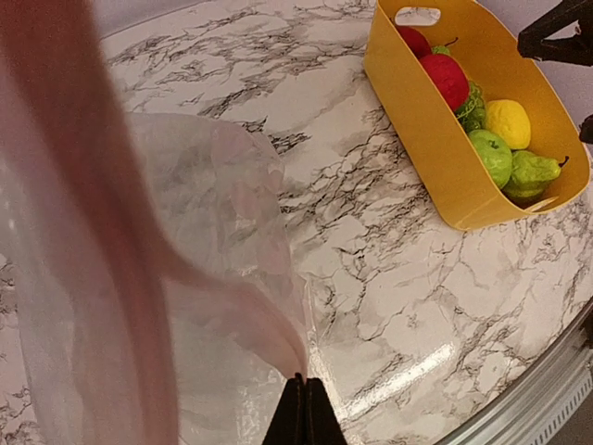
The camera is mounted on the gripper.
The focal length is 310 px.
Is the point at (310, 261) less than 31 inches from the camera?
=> Yes.
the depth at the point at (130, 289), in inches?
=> 12.0 inches.
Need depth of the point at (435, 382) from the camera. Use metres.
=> 0.291 metres.
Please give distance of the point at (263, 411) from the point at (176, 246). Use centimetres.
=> 19.0 centimetres.
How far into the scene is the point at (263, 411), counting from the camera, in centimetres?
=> 26.7 centimetres.
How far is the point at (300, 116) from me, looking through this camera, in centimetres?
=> 36.0 centimetres.
